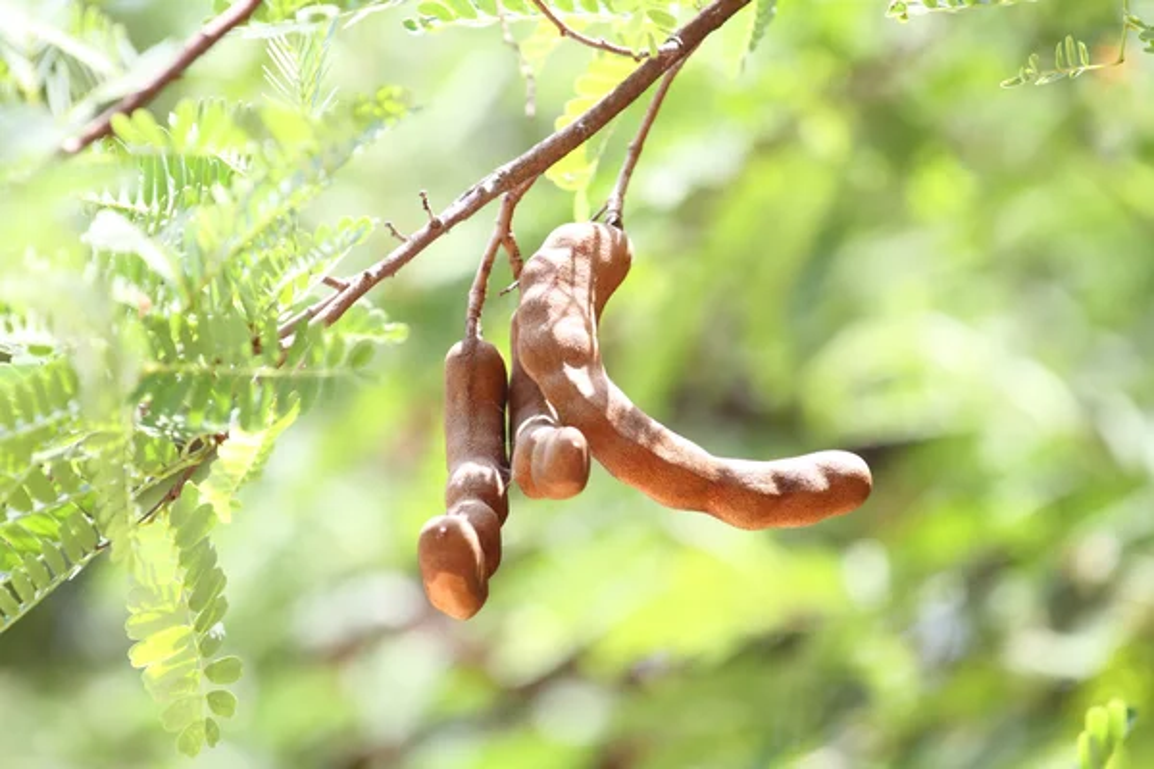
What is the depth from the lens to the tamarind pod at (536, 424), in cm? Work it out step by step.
Opposite edges: (515, 317), (521, 491)
Actual size across the line of sight ≈ 5.5 cm
Apparent size = √((521 - 515)² + (491 - 317)²) = 174 px
Focal length ≈ 5430 px
Distance = focal length × actual size / apparent size = 5430 × 5.5 / 174 = 171.6 cm
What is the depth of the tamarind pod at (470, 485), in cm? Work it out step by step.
Opposite edges: (490, 343), (449, 616)
Actual size across the line of sight ≈ 9.1 cm
Apparent size = √((490 - 449)² + (616 - 343)²) = 276 px
Distance = focal length × actual size / apparent size = 5430 × 9.1 / 276 = 179.0 cm
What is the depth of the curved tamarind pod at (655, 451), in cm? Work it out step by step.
Opposite edges: (546, 238), (837, 516)
Actual size across the line of sight ≈ 13.2 cm
Apparent size = √((837 - 546)² + (516 - 238)²) = 402 px
Distance = focal length × actual size / apparent size = 5430 × 13.2 / 402 = 178.3 cm
